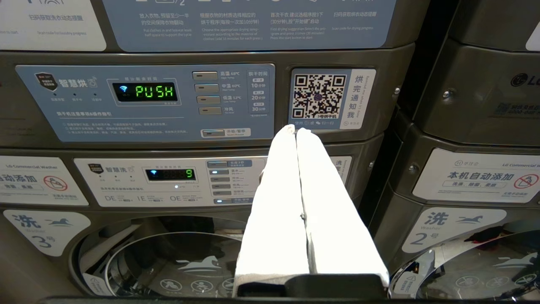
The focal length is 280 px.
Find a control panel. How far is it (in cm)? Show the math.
Position in the image: (143, 101)
Opposite edges: (37, 104), (273, 102)
Apparent size = sqrt((273 - 37)^2 + (104 - 102)^2) = 236 px
Physical size ≈ 28.9 cm
Depth = focal length * physical size / apparent size = 280 * 28.9 / 236 = 34.3 cm
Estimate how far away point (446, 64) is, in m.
0.351
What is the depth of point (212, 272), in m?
0.644
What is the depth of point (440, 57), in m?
0.355
